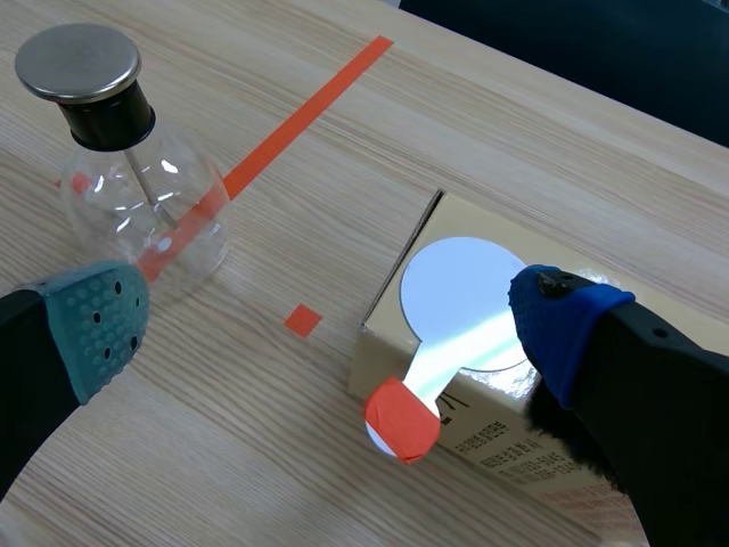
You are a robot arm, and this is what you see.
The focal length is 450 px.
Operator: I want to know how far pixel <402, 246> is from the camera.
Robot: 34.4 cm
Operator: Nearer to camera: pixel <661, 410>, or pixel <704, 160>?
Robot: Pixel <661, 410>
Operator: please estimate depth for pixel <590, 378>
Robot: 8.8 cm
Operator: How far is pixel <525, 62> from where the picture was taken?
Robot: 50.8 cm
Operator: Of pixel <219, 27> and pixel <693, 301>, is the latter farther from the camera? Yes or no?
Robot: No
